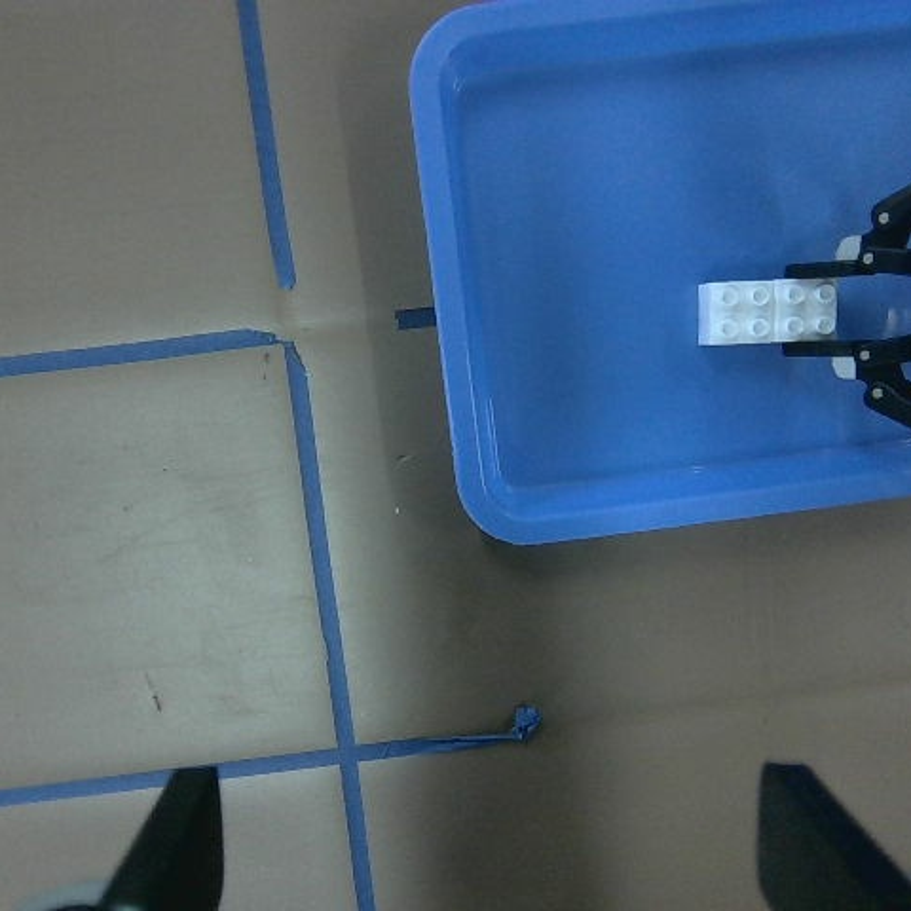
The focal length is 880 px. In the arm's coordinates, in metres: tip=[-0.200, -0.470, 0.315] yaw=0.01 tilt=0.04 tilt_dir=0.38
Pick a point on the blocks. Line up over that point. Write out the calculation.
Blocks: at (762, 314)
Going straight down, the gripper lands at: (431, 505)
Offset right in the image ≈ 0.171 m
Offset up in the image ≈ 0.099 m
Image right, in the arm's axes = (cos(yaw), sin(yaw)) = (cos(0.01), sin(0.01)) = (1.000, 0.010)
Image up, in the arm's axes = (-sin(yaw), cos(yaw)) = (-0.010, 1.000)
Move = offset right × image right + offset up × image up = 0.171 × (1.000, 0.010) + 0.099 × (-0.010, 1.000) = (0.170, 0.101) m
Goal = tip + move = (-0.200, -0.470) + (0.170, 0.101) = (-0.030, -0.369) m
Length of the move = √(0.170² + 0.101²) = 0.198 m
Already lined up (within 0.02 m)? 0.198 ≥ 0.02, so no
